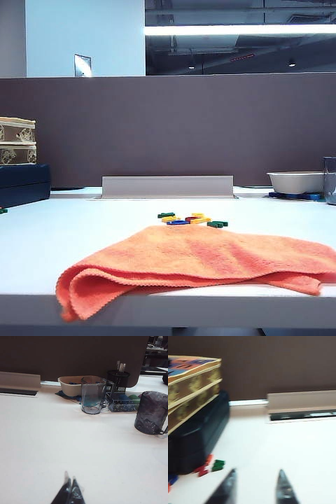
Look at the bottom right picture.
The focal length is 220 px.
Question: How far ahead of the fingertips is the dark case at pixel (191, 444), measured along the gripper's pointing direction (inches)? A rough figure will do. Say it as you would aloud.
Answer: Ten inches.

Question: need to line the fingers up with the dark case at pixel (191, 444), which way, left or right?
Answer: Left.

